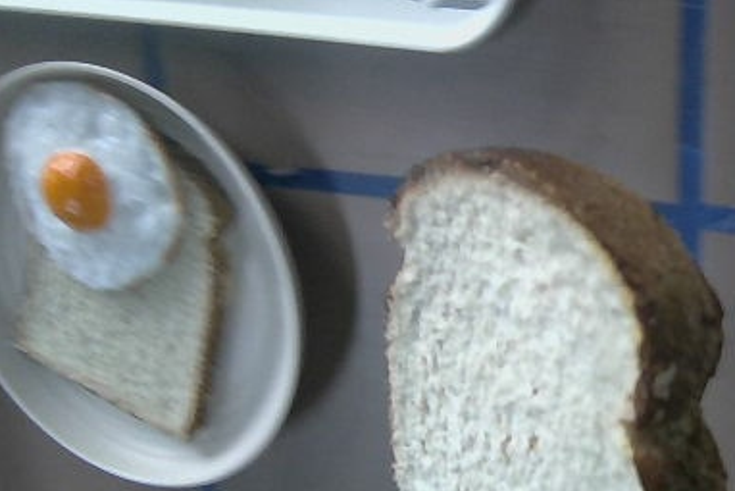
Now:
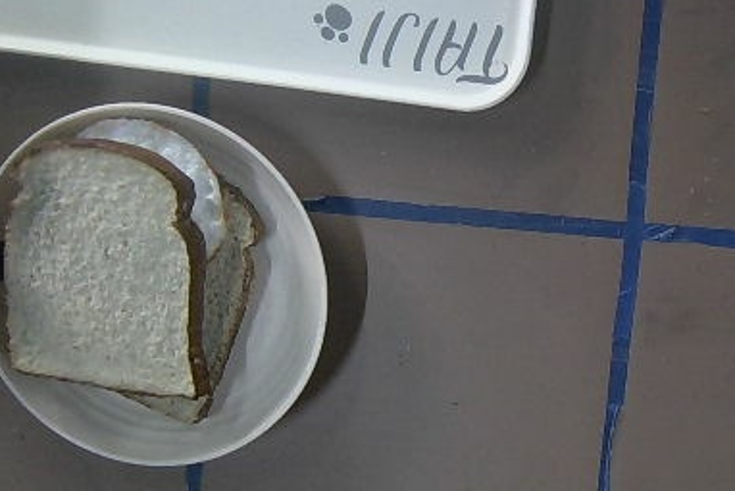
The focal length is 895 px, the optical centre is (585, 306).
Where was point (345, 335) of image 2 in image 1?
[338, 339]
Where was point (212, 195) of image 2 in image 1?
[158, 173]
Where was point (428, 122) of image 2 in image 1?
[403, 69]
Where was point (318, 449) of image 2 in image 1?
[324, 472]
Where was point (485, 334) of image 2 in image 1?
hidden
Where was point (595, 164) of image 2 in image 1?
[628, 121]
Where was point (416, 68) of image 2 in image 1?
out of view
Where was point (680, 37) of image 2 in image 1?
out of view
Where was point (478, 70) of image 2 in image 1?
out of view
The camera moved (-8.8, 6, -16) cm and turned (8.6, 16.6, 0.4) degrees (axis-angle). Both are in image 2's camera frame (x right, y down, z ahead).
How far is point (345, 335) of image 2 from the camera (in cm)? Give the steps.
Match in image 1: (338, 339)
Lens distortion: small
With the camera's turn undone = (338, 339) rotated by (-8.6, -16.6, -0.4) degrees = (17, 494)
Shift in x = 17 - 345 = -328 px
Pixels from centre = 17 - 585 = -568 px
Depth = (focal length * move right - pixels from centre * move ahead) / shift = (895 * (-8.8) - (-568) * (-16)) / (-328) = (-7876 - 9088) / (-328) = -16964 / (-328) = 51.7 cm
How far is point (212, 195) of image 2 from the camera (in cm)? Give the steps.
Match in image 1: (158, 173)
Lens distortion: small
With the camera's turn undone = (158, 173) rotated by (-8.6, -16.6, -0.4) degrees = (-216, 300)
Shift in x = -216 - 212 = -428 px
Pixels from centre = -216 - 585 = -801 px
Depth = (focal length * move right - pixels from centre * move ahead) / shift = (895 * (-8.8) - (-801) * (-16)) / (-428) = (-7876 - 12816) / (-428) = -20692 / (-428) = 48.3 cm
